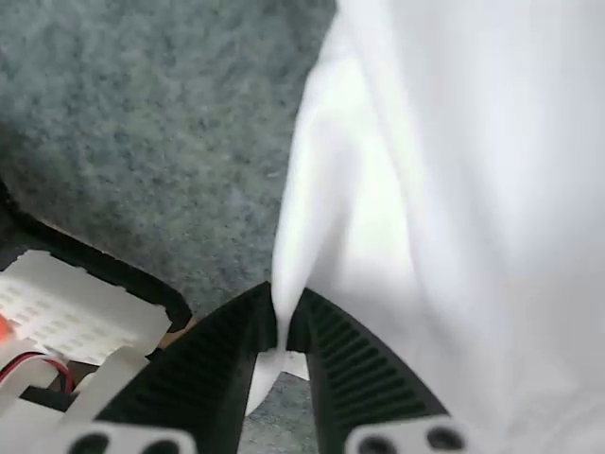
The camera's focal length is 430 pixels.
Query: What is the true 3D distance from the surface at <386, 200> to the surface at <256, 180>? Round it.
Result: 3 centimetres
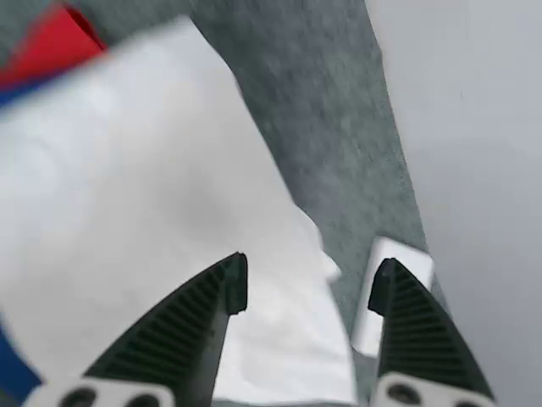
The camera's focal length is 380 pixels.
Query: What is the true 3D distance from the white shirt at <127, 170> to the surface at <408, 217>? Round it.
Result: 28 centimetres
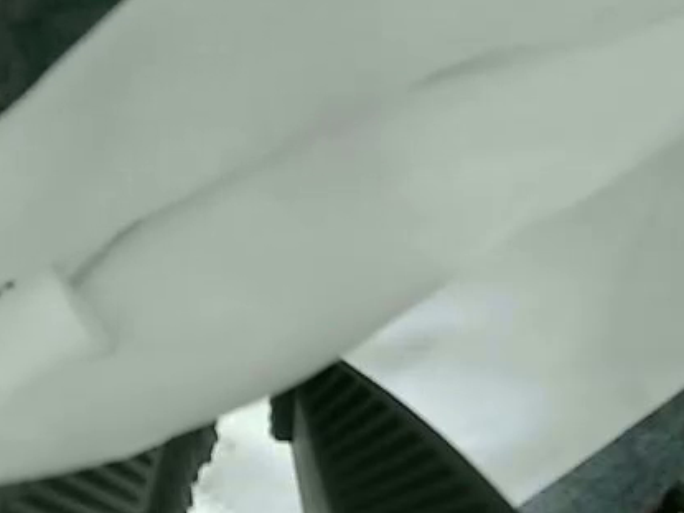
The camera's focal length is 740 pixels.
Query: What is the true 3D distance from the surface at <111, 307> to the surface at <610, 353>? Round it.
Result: 12 centimetres
